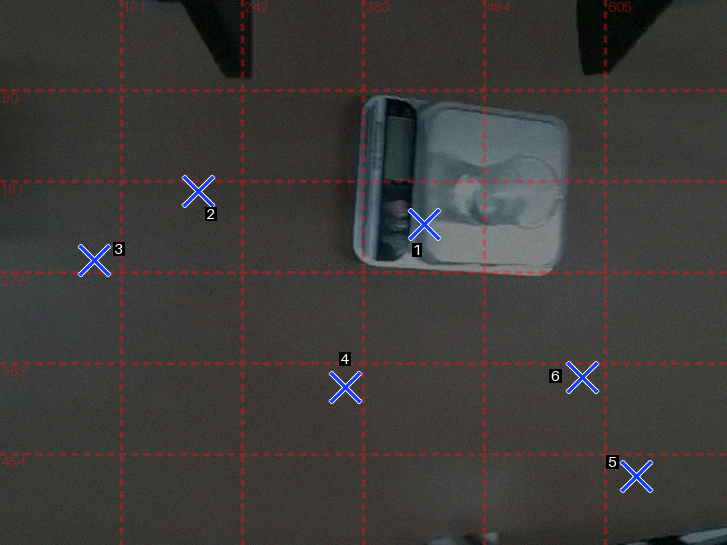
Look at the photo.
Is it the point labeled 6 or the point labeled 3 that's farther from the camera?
The point labeled 6 lies farther out.

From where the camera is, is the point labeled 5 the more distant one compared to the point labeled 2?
Yes

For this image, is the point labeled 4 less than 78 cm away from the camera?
Yes

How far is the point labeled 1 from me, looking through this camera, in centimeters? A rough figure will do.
That's 48 cm.

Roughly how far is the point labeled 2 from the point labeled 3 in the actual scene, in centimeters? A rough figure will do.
Straight line: 10 cm.

